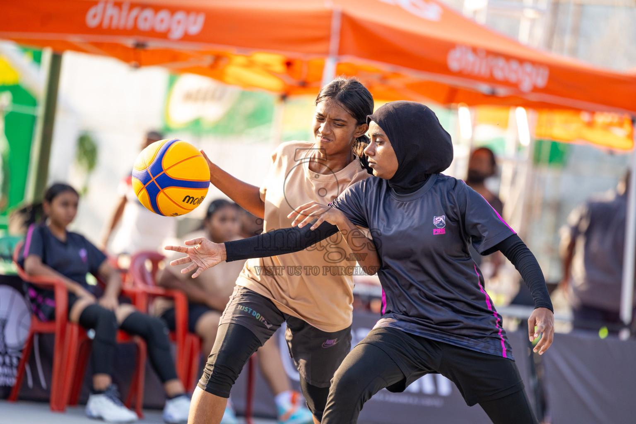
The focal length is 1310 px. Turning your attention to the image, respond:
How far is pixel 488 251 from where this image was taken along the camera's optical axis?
5.44 meters

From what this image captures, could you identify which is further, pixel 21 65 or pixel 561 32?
pixel 561 32

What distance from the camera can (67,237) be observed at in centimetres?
1059

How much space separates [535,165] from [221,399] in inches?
778

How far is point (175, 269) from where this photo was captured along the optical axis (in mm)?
10484

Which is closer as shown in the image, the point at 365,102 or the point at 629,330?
the point at 365,102

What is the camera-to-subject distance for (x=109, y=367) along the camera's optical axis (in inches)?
378

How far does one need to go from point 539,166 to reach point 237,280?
748 inches

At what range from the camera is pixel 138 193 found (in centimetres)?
646

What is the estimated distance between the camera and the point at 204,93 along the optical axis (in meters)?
23.8

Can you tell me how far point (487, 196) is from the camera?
38.2 ft

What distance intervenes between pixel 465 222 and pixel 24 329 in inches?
216

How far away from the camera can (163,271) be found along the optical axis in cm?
1049

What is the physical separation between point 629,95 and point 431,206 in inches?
293

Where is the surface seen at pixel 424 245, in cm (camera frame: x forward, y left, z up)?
(550, -45, -14)

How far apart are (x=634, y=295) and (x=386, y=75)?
14.7 ft

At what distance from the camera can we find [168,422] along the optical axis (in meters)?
9.62

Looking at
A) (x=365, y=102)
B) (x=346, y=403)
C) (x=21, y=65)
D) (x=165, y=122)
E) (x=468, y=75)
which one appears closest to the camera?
(x=346, y=403)

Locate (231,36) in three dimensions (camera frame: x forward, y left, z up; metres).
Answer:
(10.35, 0.69, 1.39)

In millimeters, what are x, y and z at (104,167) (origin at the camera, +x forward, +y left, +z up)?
(25031, 4100, 845)

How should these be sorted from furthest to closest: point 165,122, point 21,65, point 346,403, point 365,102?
point 165,122 > point 21,65 > point 365,102 > point 346,403

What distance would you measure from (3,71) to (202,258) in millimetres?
13105
